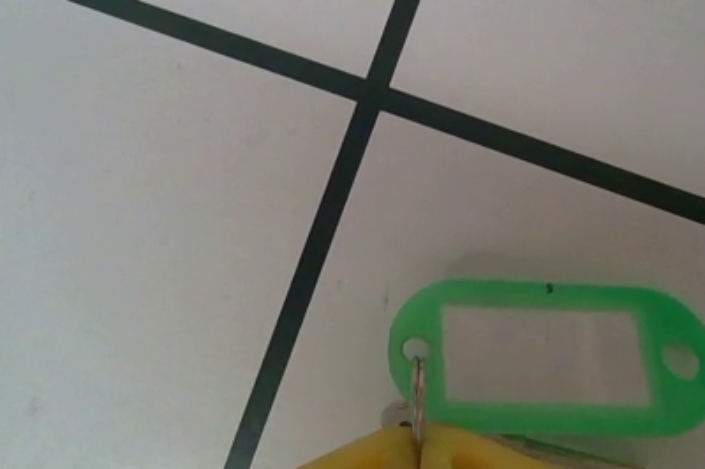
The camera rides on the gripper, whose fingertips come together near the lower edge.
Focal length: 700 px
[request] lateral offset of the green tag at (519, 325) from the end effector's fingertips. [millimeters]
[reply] right: 16
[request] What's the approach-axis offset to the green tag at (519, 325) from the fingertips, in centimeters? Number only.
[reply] 2.1
